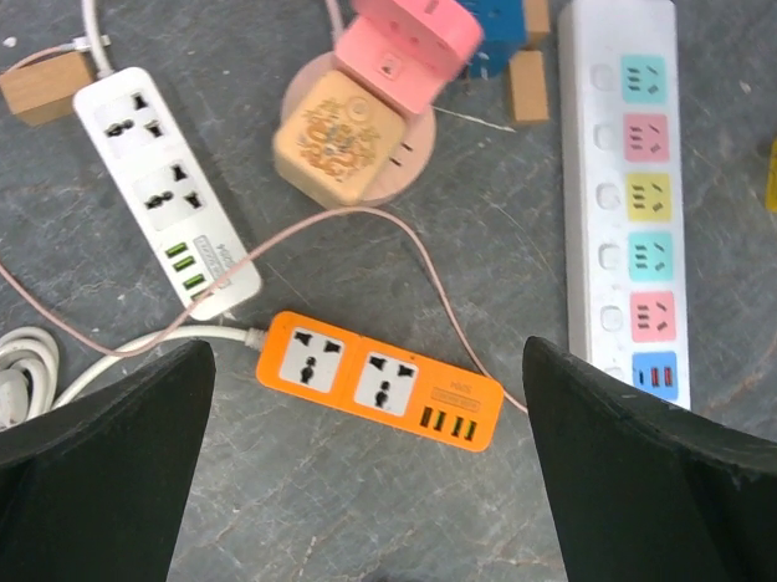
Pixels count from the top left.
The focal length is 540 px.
**If a scanner moves across this frame right to left, which of the white power strip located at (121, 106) or the yellow cube located at (340, 134) gets scanned earlier?**
the yellow cube

**Which side edge, right or left, could the white power strip reach only after the longer sideways trip?**
right

